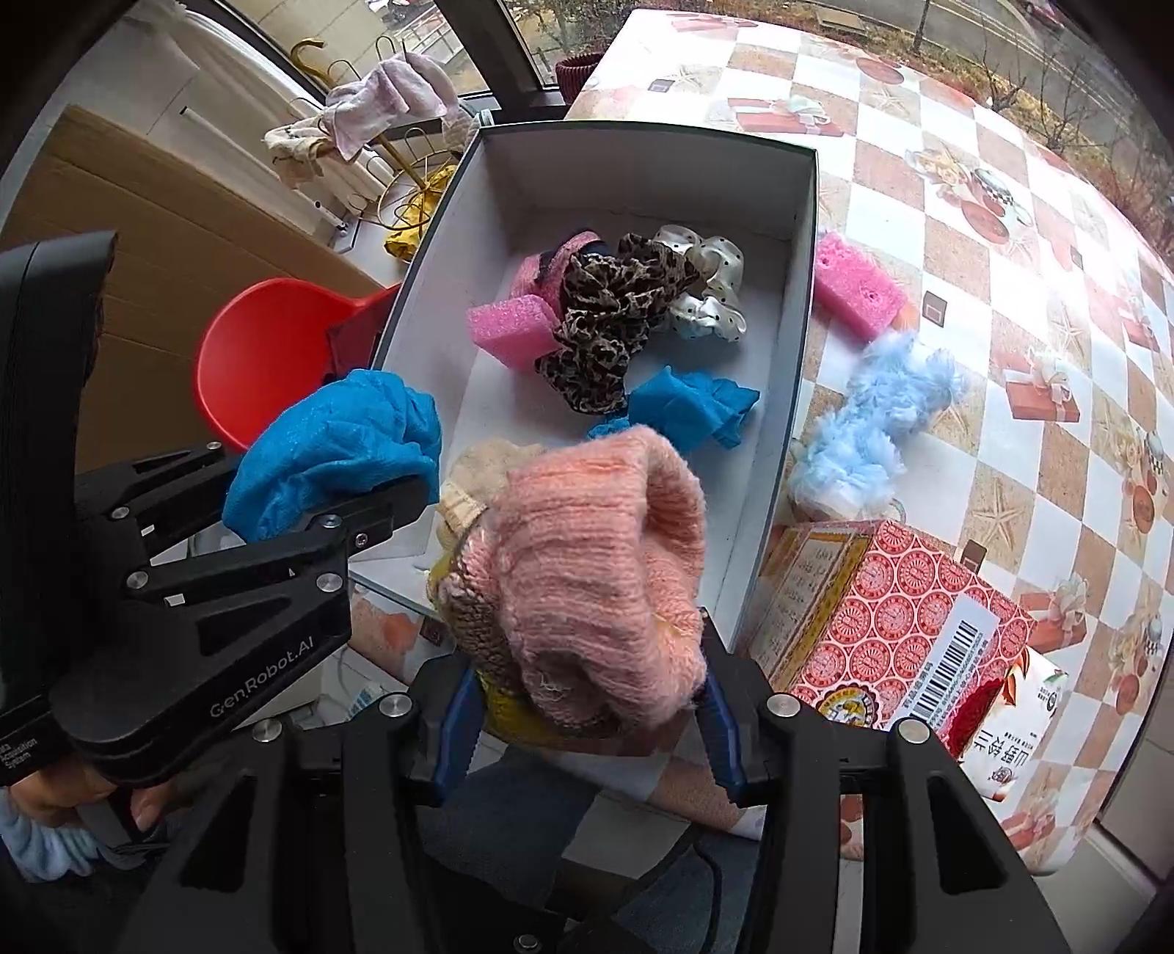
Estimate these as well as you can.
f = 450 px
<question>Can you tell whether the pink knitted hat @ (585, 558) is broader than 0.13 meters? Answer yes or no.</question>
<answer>no</answer>
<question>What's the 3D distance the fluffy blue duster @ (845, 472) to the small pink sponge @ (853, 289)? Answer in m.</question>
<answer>0.125 meters</answer>
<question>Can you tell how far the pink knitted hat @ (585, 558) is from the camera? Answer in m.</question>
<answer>0.070 meters</answer>
